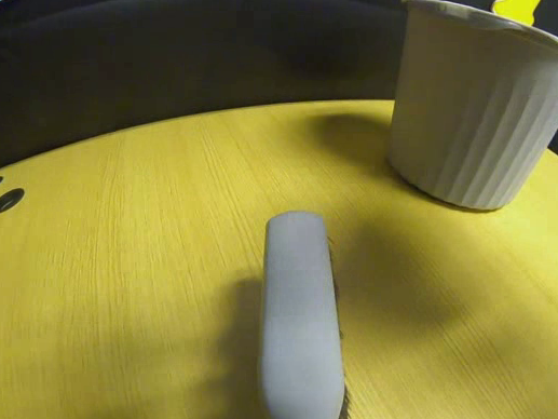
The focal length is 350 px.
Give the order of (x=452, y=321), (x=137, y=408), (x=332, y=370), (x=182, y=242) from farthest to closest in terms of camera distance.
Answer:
(x=182, y=242), (x=452, y=321), (x=137, y=408), (x=332, y=370)

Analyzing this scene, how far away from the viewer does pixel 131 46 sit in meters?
0.34

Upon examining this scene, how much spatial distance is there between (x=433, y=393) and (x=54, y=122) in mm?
513

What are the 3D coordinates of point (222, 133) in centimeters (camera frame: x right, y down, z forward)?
(-7.1, -11.3, 43.1)

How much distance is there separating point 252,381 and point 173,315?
74 millimetres

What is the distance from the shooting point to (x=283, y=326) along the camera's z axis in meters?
0.12

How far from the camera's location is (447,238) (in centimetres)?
28.0

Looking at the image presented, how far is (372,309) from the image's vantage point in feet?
0.71

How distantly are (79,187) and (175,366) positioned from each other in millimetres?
265

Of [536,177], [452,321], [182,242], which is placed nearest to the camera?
[452,321]

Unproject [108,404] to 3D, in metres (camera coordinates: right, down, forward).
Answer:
(-0.106, 0.122, 0.155)

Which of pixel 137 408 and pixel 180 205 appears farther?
pixel 180 205

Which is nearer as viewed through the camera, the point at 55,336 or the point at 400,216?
the point at 55,336

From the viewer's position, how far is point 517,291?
0.23 m

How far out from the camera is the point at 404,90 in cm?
30.5

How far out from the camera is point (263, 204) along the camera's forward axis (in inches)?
12.23

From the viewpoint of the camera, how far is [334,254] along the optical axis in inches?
10.15

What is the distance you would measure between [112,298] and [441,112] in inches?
12.40

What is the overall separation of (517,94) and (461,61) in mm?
53

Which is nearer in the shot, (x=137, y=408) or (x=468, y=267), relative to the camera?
(x=137, y=408)

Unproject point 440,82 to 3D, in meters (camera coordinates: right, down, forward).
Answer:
(0.131, -0.131, 0.256)

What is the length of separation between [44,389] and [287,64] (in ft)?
1.59

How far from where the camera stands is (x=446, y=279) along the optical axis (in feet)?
0.79
